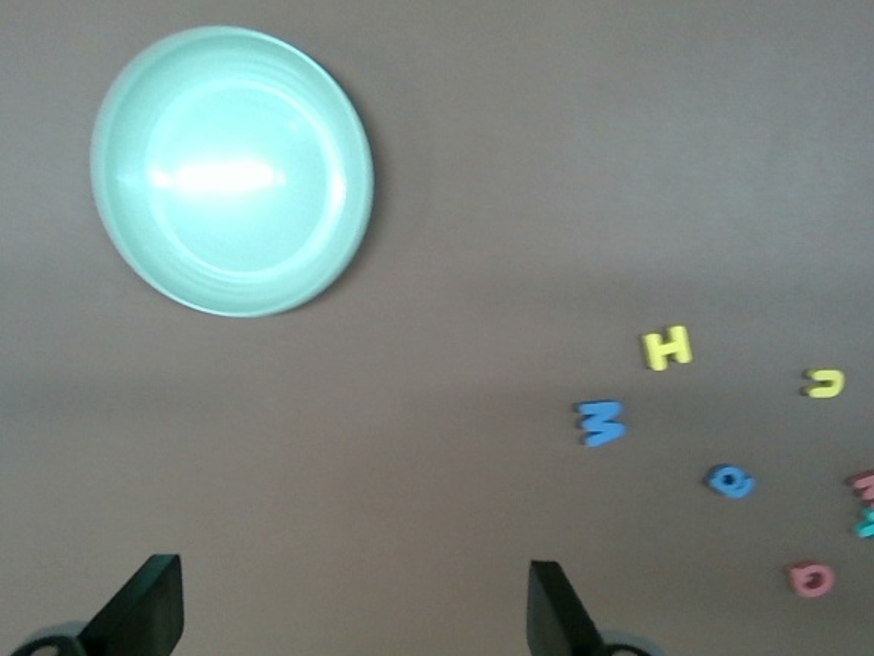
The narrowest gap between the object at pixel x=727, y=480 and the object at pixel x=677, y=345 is 99 mm.
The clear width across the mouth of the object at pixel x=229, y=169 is 191 mm.
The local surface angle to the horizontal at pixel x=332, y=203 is 20 deg.
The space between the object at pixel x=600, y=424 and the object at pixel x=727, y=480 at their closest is 86 mm.
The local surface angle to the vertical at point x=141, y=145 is 67 deg.
